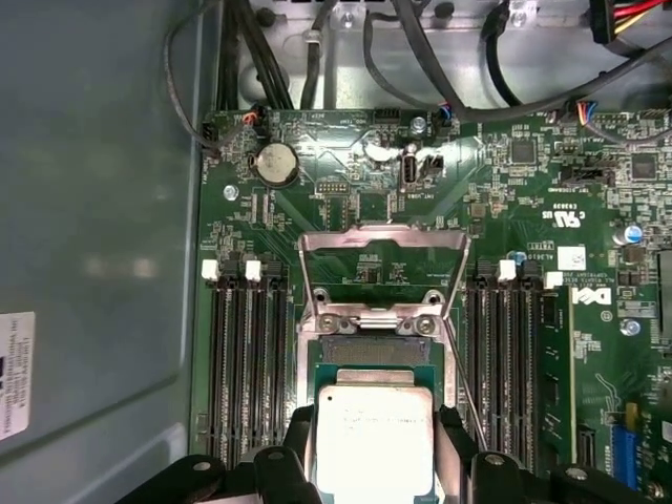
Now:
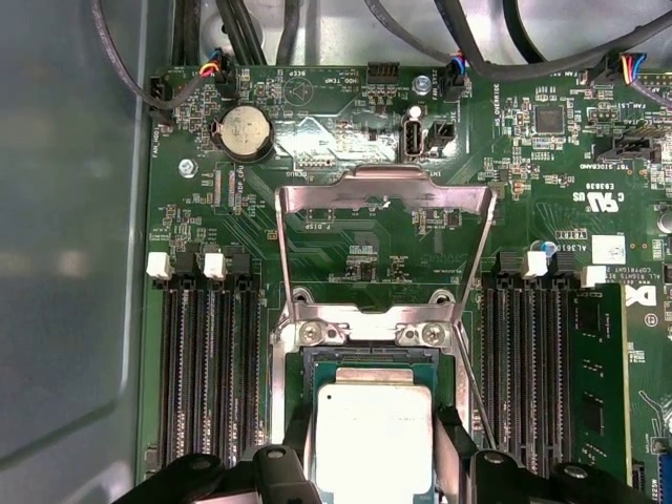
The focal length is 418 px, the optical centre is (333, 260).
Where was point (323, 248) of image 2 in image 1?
[338, 256]
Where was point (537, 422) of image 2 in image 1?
[511, 398]
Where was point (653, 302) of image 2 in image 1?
[608, 302]
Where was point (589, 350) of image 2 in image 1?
[549, 339]
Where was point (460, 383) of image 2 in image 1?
[448, 366]
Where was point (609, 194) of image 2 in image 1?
[572, 213]
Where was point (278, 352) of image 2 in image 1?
[302, 339]
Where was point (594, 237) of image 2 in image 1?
[559, 248]
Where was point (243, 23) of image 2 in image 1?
[273, 73]
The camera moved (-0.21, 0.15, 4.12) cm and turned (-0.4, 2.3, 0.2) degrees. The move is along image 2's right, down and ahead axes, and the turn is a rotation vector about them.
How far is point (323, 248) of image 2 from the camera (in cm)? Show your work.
Match in image 1: (338, 256)
Lens distortion: small
Corrected for the turn = (338, 256) rotated by (0.4, -2.3, -0.2) degrees = (321, 253)
Disparity in y = 253 − 248 = 5 px, too small to triangulate
Depth ≈ 16.5 cm
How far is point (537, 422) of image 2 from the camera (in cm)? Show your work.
Match in image 1: (511, 398)
Lens distortion: small
Corrected for the turn = (511, 398) rotated by (0.4, -2.3, -0.2) degrees = (492, 392)
Disparity in x = 492 − 537 = -45 px
Pixels from centre = 492 − 333 = 159 px
Depth = (focal length × move right − pixels from centre × move ahead) ÷ disparity = (418 × (-0.21) − 159 × 4.12) ÷ (-45) = (-87.78 − 655.08) ÷ (-45) = -742.86 ÷ (-45) = 16.5 cm
